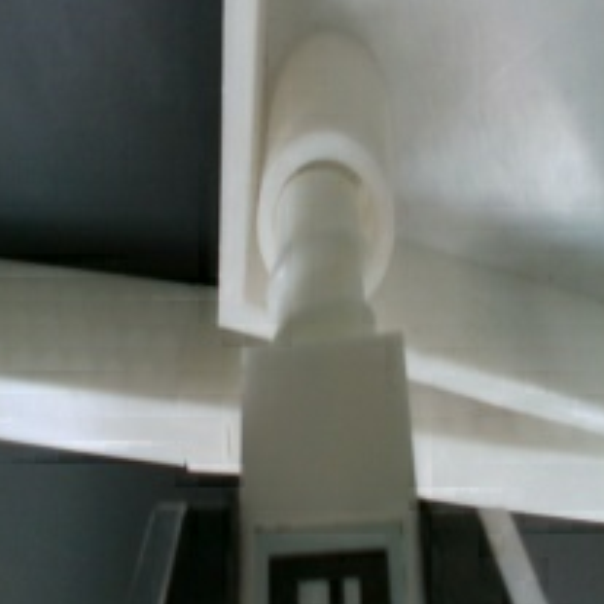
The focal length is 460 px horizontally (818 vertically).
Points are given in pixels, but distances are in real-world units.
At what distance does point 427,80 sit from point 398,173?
0.059 ft

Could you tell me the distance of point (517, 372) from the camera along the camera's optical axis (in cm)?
13.7

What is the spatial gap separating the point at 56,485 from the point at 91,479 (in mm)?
21

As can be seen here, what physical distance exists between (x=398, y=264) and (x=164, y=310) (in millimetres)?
80

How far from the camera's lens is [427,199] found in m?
0.141

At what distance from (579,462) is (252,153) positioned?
0.118 metres

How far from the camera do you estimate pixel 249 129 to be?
0.343ft

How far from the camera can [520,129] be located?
12.9cm

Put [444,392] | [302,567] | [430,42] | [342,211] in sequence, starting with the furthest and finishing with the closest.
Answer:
1. [444,392]
2. [430,42]
3. [342,211]
4. [302,567]

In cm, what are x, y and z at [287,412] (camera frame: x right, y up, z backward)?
(-0.2, -1.0, -7.6)

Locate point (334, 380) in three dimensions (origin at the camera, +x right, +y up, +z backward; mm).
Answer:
(5, -7, -77)

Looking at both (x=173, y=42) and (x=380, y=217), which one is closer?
(x=380, y=217)

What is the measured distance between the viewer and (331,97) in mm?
93

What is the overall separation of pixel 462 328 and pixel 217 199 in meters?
0.082

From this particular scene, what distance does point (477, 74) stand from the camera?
0.123 meters

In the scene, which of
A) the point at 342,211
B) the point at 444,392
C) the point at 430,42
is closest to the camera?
the point at 342,211

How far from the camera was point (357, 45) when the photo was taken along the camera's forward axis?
0.120 meters

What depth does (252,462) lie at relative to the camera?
74 mm

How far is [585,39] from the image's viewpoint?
11.7cm

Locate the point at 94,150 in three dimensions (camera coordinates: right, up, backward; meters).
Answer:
(-0.066, 0.027, -0.145)

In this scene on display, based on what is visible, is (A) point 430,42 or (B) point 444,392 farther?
(B) point 444,392

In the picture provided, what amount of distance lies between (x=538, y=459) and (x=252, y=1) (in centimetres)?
11.8

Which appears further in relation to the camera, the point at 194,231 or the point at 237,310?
the point at 194,231
